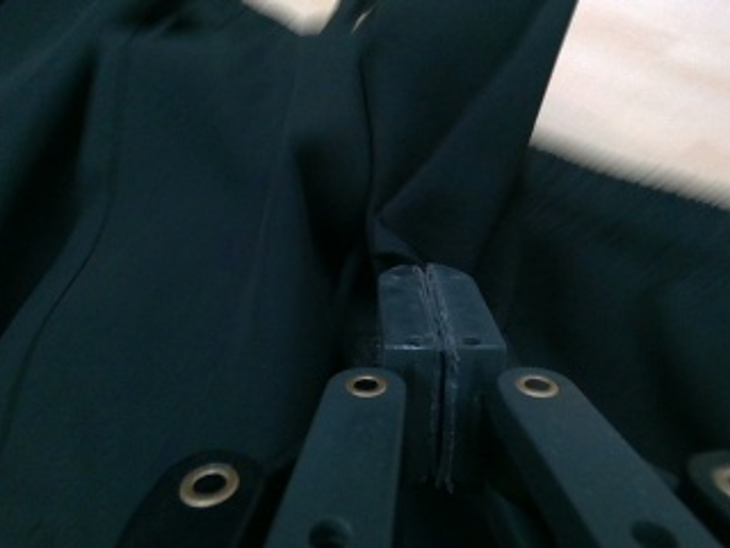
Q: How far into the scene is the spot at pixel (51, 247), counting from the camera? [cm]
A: Roughly 18.6 centimetres.
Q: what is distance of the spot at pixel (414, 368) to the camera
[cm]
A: Roughly 8.1 centimetres.
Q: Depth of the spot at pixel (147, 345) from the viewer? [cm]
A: Roughly 15.6 centimetres.
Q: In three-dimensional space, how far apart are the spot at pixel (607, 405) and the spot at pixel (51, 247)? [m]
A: Roughly 0.200 metres.
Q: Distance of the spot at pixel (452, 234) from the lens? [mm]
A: Roughly 155 millimetres.
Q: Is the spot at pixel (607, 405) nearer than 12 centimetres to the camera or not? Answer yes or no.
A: No.
